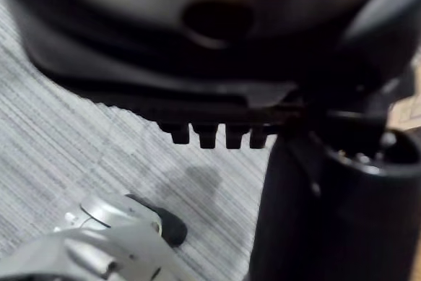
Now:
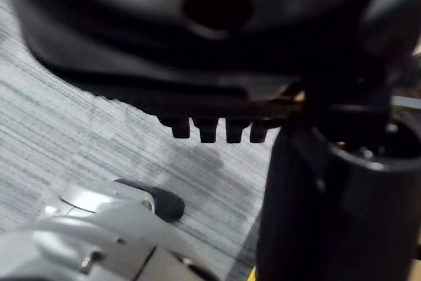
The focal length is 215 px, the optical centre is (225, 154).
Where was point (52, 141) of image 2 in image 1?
[78, 148]
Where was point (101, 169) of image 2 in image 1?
[116, 182]
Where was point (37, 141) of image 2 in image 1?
[64, 145]
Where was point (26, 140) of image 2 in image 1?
[54, 143]
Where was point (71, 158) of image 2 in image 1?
[91, 166]
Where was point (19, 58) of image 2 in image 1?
hidden
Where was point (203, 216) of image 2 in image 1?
[203, 246]
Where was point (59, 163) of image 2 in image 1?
[79, 170]
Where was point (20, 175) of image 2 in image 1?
[40, 175]
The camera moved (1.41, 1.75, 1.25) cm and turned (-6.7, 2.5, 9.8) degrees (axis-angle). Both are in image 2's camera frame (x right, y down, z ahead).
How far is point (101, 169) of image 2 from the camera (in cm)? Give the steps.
In image 1: (116, 182)
Lens distortion: small
Corrected for the turn = (116, 182) rotated by (6.7, -2.5, -9.8) degrees = (110, 176)
Shift in x = 110 − 101 = 9 px, too small to triangulate
Estimated depth ≈ 50.7 cm
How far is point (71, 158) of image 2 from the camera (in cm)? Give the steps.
In image 1: (91, 166)
Lens distortion: small
Corrected for the turn = (91, 166) rotated by (6.7, -2.5, -9.8) degrees = (80, 165)
Shift in x = 80 − 71 = 9 px, too small to triangulate
Estimated depth ≈ 49.6 cm
